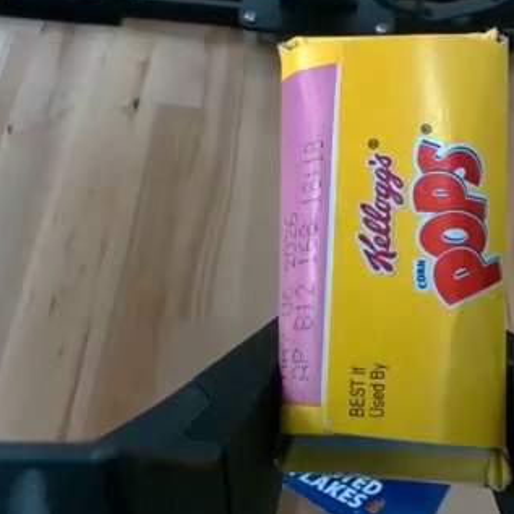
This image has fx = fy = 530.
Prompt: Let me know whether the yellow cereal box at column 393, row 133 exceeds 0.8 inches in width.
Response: Yes.

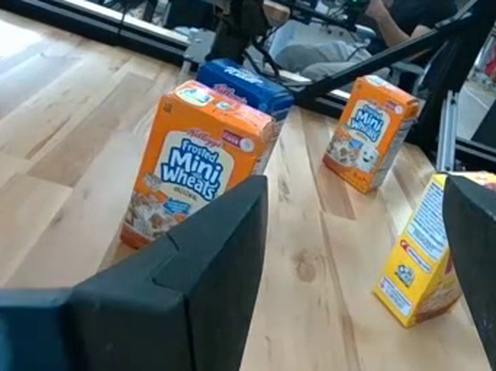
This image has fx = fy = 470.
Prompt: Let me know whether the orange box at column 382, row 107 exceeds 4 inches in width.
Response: No.

